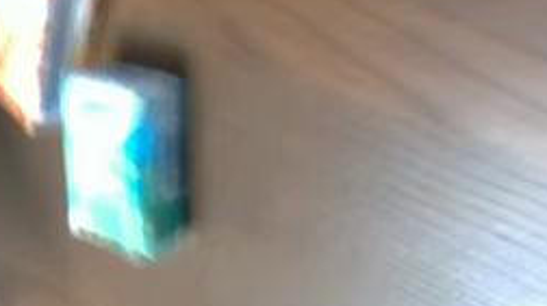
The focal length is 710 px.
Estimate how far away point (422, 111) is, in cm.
22.7
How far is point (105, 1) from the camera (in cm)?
31.7
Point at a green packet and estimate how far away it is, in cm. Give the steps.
Position in the image: (126, 98)
Edge pixels: (123, 65), (128, 256)
Span in the image = √((128 - 123)² + (256 - 65)²) = 191 px
Real span ≈ 8.0 cm
Depth = focal length · real span / span in the image = 710 · 8.0 / 191 = 29.7 cm
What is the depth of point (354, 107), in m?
0.244
